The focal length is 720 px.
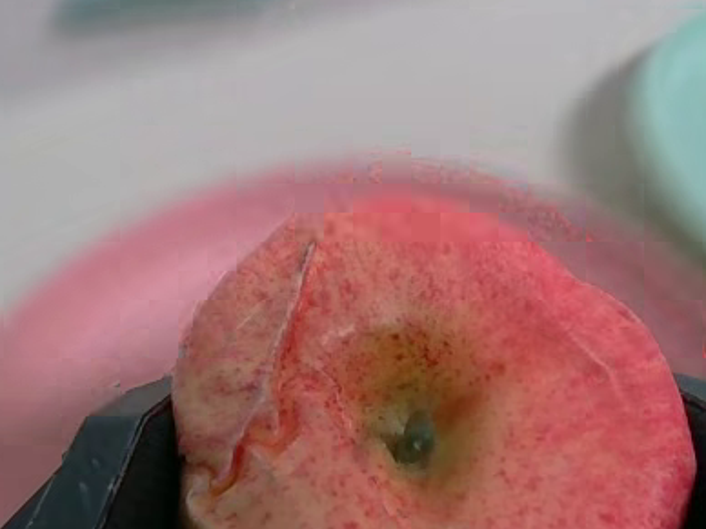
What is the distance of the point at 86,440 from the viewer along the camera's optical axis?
0.07 meters

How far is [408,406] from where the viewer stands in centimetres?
8.3

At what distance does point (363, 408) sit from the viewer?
8.0 centimetres

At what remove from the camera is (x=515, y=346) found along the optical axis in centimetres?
8.2

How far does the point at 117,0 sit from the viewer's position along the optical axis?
368 mm

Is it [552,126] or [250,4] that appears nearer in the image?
[552,126]

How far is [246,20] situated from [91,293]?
18.9 centimetres

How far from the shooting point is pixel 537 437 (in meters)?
0.07

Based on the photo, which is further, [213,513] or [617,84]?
[617,84]

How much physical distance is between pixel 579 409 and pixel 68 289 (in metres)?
0.17

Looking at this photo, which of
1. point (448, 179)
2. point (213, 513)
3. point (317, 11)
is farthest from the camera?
point (317, 11)

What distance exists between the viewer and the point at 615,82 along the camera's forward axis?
0.920 feet

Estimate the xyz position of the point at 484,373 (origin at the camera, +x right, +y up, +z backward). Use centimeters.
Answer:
(1.5, -1.3, -8.1)

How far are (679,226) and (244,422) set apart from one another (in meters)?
0.18

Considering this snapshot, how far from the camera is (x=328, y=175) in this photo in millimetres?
231

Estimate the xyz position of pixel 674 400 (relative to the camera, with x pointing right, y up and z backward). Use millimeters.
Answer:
(36, -15, -78)

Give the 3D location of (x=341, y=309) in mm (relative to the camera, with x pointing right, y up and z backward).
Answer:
(-1, -5, -82)

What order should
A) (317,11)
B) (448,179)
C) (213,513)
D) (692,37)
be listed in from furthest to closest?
(317,11) → (692,37) → (448,179) → (213,513)

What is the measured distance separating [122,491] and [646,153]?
21.3cm

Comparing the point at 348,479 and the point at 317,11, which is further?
the point at 317,11

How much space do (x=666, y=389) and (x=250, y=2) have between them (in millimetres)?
328

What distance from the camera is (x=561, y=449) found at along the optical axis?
2.91 inches
